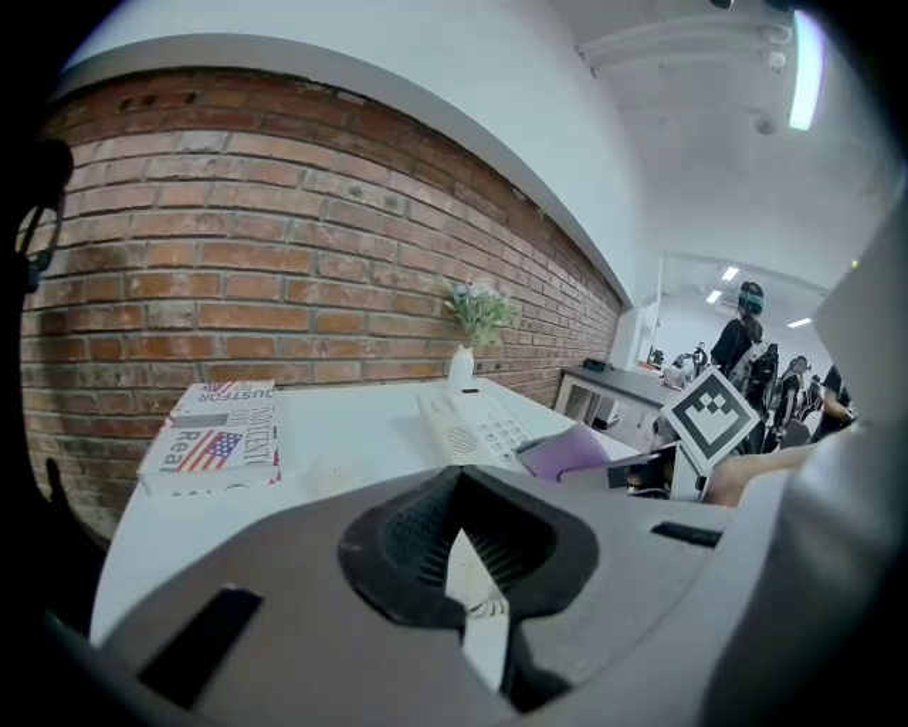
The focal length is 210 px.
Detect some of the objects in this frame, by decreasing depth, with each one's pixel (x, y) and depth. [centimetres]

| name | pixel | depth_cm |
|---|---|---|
| grey desk | [639, 391] | 101.8 |
| white flower vase | [461, 365] | 55.6 |
| flower bouquet | [481, 310] | 55.2 |
| white telephone | [470, 428] | 31.2 |
| purple cloth | [578, 447] | 20.7 |

